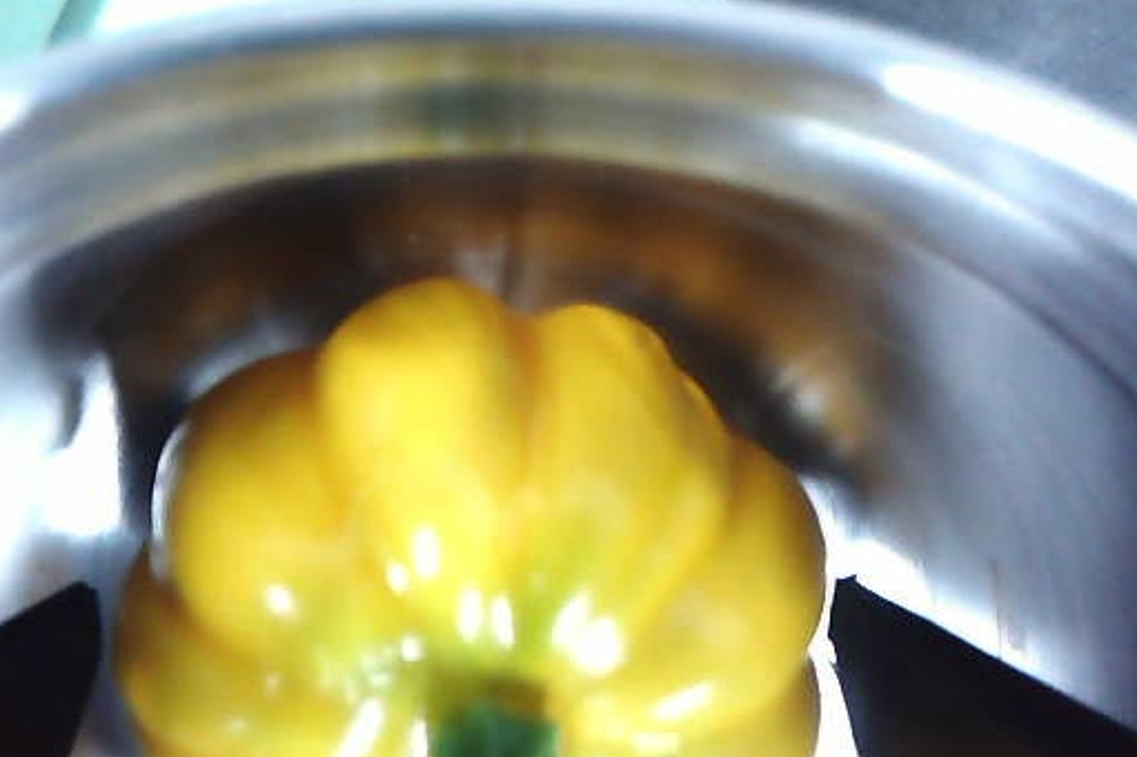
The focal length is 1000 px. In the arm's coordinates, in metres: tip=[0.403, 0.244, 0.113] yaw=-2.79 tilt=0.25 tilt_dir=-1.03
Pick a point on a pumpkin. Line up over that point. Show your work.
Pumpkin: at (477, 702)
Going straight down, the gripper lands at: (471, 614)
Error right in the picture ~ 0.002 m
Error up in the picture ~ 0.002 m
Picture right, in the arm's axes = (cos(yaw), sin(yaw)) = (cos(-2.79), sin(-2.79)) = (-0.939, -0.344)
Picture up, in the arm's axes = (-sin(yaw), cos(yaw)) = (0.344, -0.939)
Move = error right * picture right + error up * picture up = 0.002 * (-0.939, -0.344) + 0.002 * (0.344, -0.939) = (-0.001, -0.003) m
Goal = tip + move = (0.403, 0.244) + (-0.001, -0.003) = (0.402, 0.241) m
Length of the move = sqrt((-0.001)**2 + (-0.003)**2) = 0.003 m
Lined up before moving (within 0.02 m)? 0.003 < 0.02, so yes
